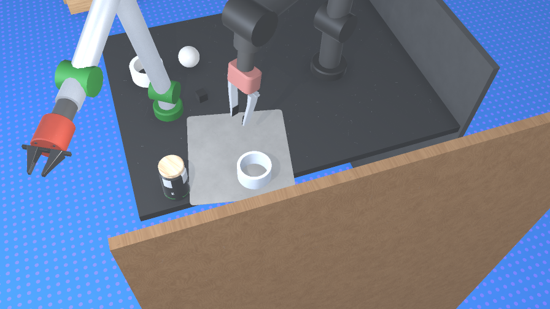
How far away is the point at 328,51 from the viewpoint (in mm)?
1534

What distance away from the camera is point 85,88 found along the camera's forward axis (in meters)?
1.025

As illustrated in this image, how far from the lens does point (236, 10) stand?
111.9 cm

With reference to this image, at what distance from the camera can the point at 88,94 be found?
3.402 feet

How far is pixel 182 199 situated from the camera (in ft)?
4.356

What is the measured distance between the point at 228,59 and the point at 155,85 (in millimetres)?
350

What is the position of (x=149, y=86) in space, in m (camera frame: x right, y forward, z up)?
(-0.350, 1.413, 0.189)

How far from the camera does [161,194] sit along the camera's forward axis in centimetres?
134.6

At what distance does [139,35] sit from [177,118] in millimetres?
367

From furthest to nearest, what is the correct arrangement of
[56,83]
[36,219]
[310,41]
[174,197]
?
[36,219] > [310,41] > [174,197] > [56,83]

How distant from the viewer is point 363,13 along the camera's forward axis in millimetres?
1810

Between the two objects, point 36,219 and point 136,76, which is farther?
point 36,219

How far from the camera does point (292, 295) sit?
3.698 ft

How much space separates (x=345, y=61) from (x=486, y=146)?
816 mm

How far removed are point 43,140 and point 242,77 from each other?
1.614 ft

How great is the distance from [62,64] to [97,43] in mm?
84

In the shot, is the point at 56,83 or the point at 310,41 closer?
the point at 56,83

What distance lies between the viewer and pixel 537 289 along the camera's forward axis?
2.118m

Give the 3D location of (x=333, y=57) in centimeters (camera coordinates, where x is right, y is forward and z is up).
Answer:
(18.0, 155.3, 29.7)

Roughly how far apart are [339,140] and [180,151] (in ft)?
1.491

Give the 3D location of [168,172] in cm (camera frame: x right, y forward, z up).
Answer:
(-26.0, 123.7, -4.4)

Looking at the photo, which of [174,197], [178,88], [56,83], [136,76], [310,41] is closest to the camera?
[56,83]

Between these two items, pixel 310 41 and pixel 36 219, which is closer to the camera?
pixel 310 41
